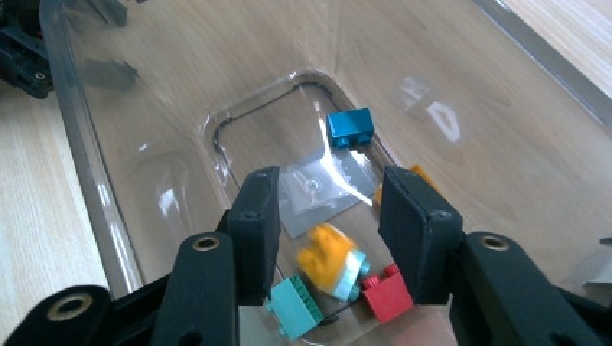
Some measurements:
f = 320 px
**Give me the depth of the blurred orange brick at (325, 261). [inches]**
7.5 in

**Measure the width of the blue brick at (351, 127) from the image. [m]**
0.033 m

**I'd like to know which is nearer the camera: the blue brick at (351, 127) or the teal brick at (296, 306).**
The teal brick

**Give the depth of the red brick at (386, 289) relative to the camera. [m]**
0.172 m

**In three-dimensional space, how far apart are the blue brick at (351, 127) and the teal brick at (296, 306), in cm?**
12.5 cm

